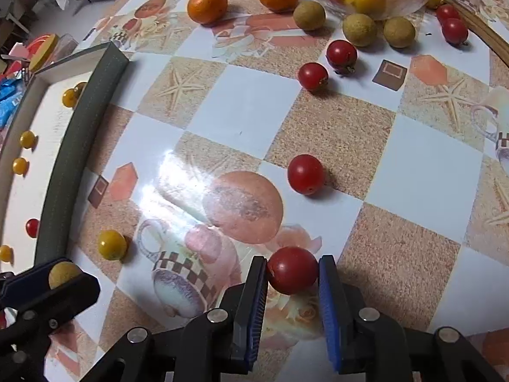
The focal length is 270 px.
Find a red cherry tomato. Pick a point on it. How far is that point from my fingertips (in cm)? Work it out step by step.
Where the fingertips would meet: pixel (293, 271), depth ≈ 12.9 cm
Red cherry tomato: pixel (292, 269), depth ≈ 11.2 cm
Forward = object depth - fingertip depth = 11.2 - 12.9 = -1.7 cm
Right of the fingertips ≈ -0.1 cm
Down from the fingertips ≈ -0.6 cm
Total distance = √(forward² + right² + down²) = √((-1.7)² + (-0.1)² + (-0.6)²) = 1.8 cm
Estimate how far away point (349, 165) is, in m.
0.156
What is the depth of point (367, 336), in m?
0.073
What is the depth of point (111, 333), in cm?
15.3
